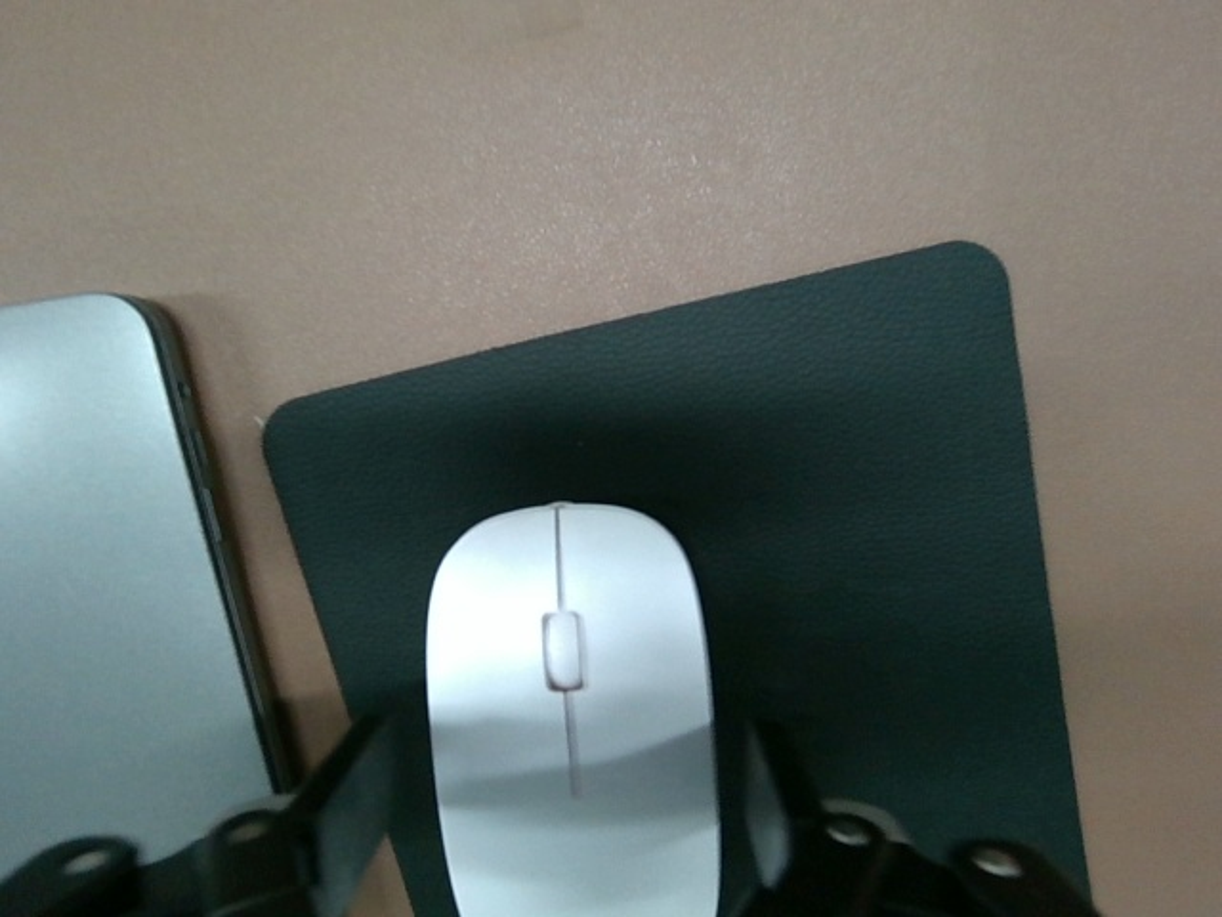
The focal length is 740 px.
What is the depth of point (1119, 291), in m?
0.16
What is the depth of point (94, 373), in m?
0.15
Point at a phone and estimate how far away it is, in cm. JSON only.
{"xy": [138, 725], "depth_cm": 16.2}
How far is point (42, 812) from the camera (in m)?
0.17
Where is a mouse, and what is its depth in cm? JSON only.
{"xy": [566, 648], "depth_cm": 14.8}
